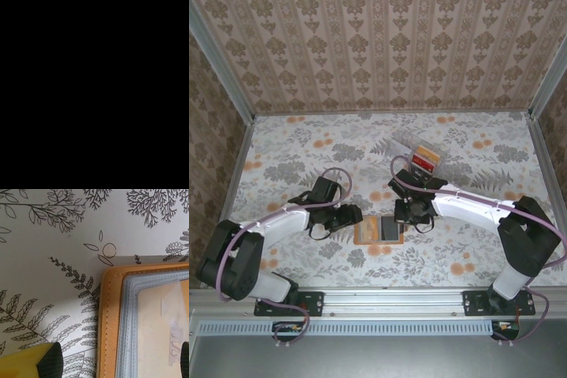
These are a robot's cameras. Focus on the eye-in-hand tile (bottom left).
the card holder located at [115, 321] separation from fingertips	0.8 inches.
